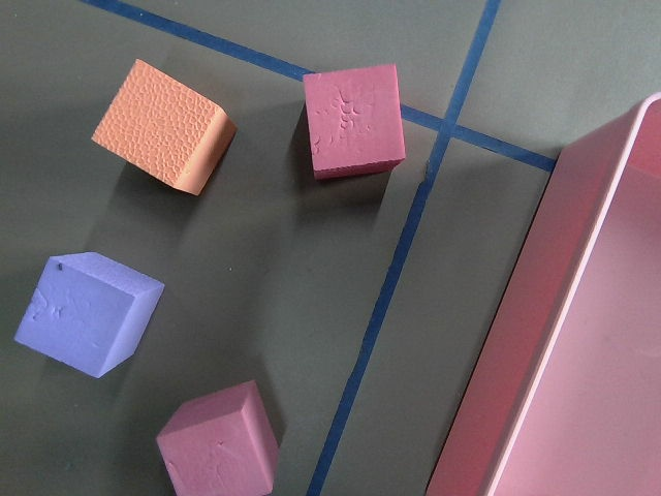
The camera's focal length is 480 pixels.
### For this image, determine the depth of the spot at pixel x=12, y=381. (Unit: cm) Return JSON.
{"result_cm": 36.6}

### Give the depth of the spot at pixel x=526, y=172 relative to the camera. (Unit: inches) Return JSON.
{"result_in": 14.4}

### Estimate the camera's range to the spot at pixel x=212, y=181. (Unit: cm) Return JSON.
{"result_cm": 36.2}

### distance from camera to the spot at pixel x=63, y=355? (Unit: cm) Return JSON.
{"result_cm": 30.7}

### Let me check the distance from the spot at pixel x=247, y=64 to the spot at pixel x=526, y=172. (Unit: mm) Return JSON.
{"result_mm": 227}

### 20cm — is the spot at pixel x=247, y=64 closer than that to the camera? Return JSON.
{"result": false}

